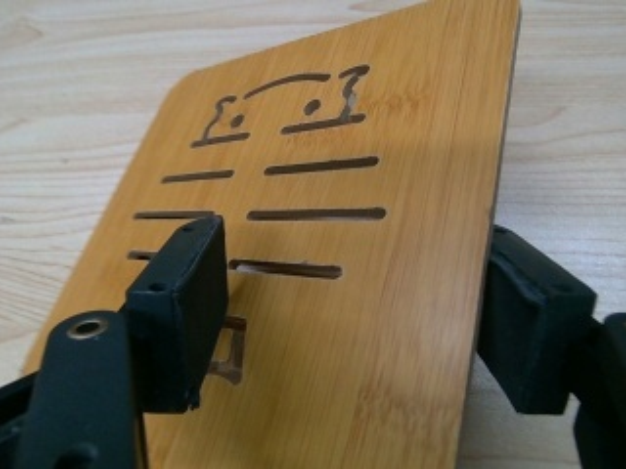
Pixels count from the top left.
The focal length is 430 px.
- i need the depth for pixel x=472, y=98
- about 9.3 cm
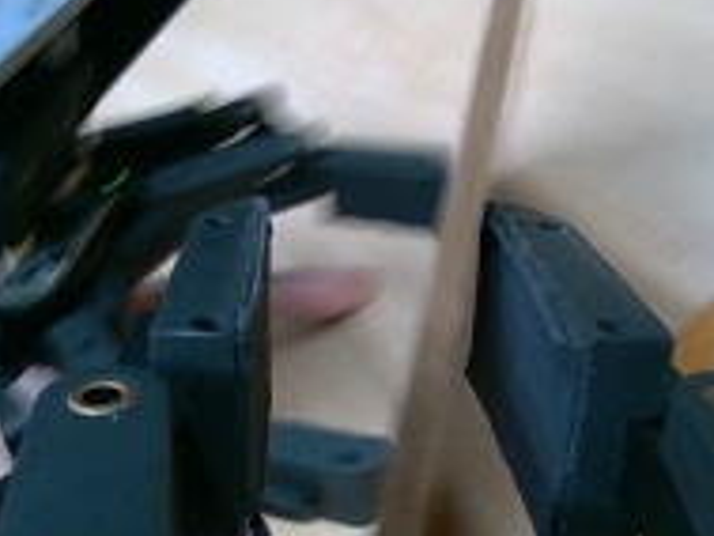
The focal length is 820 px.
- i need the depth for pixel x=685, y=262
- about 20.8 cm
